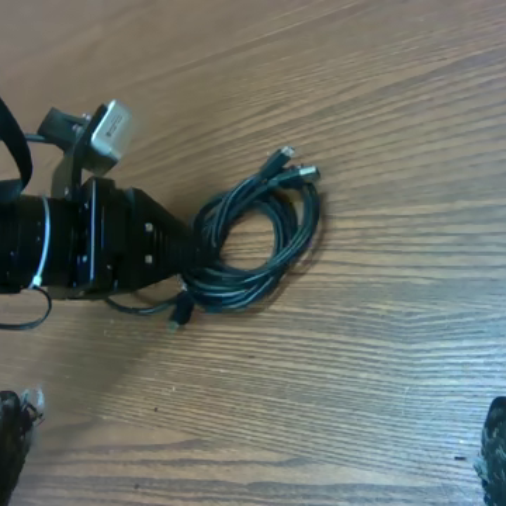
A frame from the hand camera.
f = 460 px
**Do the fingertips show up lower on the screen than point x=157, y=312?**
yes

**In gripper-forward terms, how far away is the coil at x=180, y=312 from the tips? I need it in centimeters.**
22.9 centimeters

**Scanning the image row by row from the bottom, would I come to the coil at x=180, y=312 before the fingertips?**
no

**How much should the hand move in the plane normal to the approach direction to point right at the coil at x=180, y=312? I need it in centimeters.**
left 6.5 centimeters and down 11.9 centimeters

